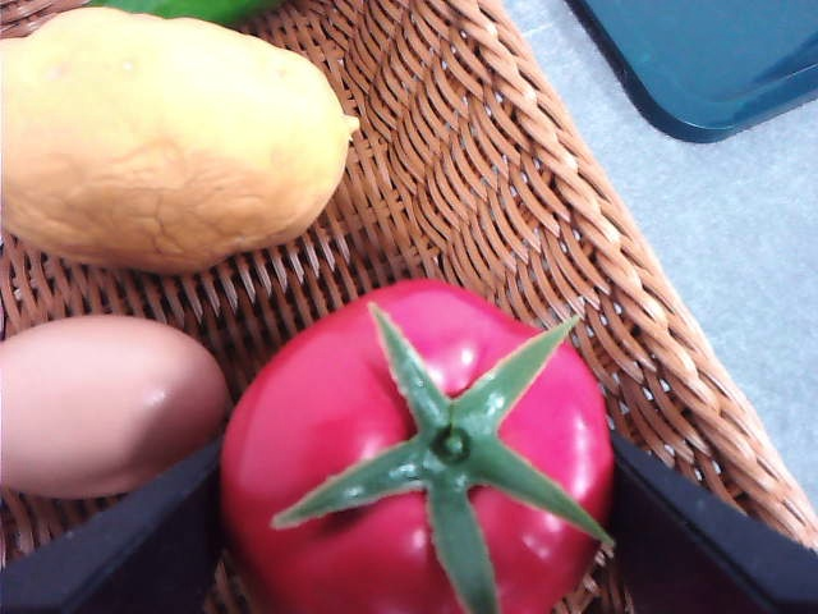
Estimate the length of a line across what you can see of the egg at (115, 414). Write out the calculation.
Real size ≈ 4.3 cm
Opposite edges: (115, 316), (115, 494)
Apparent size = 494 - 316 = 178 px
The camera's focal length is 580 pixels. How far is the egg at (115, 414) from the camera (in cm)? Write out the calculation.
Distance = focal length × real size / apparent size = 580 × 4.3 / 178 = 14.0 cm
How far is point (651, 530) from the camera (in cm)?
9.4
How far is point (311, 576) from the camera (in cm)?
9.7
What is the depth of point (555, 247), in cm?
14.8
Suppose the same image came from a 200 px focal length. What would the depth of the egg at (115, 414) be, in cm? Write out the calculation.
Distance = focal length × real size / apparent size = 200 × 4.3 / 178 = 4.8 cm
